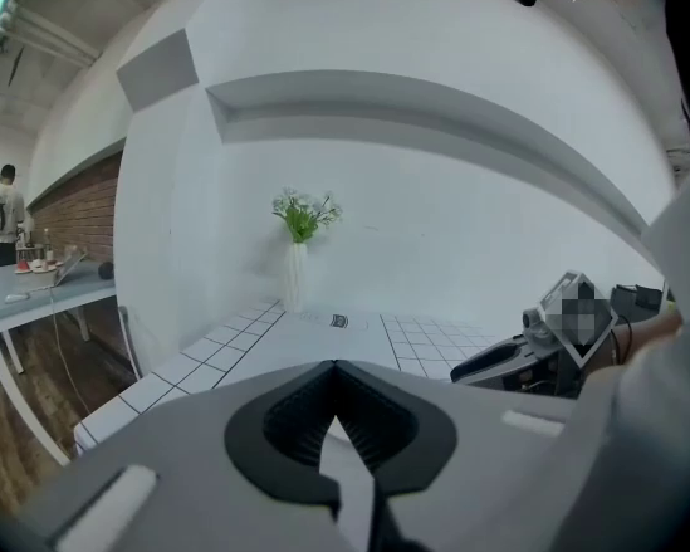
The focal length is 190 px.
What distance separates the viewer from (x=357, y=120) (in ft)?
1.792

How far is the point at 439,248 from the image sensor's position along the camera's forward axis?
23.98 inches

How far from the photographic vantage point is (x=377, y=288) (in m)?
0.635

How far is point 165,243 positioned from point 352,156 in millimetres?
654

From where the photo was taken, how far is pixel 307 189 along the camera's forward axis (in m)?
0.590

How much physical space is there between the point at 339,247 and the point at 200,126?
0.639 m

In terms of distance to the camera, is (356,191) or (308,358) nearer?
(308,358)

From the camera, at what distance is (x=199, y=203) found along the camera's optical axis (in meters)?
0.524

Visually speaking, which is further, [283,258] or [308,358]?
[283,258]

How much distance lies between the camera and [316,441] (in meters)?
0.083

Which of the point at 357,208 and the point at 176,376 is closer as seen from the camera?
the point at 176,376

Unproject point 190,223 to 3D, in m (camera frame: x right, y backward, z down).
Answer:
(-0.507, -0.505, -0.173)

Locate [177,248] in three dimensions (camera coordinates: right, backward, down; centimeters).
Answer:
(-51.9, -47.0, -8.5)

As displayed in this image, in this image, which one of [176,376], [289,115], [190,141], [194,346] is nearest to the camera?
[176,376]

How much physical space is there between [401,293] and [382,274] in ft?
0.308

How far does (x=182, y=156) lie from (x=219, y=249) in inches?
13.64

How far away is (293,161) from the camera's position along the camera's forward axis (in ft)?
1.890

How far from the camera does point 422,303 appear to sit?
0.640 meters

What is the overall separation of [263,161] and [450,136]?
681 mm

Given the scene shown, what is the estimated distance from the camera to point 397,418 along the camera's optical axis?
0.063m

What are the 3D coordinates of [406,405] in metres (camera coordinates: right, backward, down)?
(0.023, -0.062, 0.049)

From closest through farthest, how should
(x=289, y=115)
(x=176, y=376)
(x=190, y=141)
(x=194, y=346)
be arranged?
(x=176, y=376) → (x=194, y=346) → (x=190, y=141) → (x=289, y=115)

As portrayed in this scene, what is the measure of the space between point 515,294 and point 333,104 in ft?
3.317
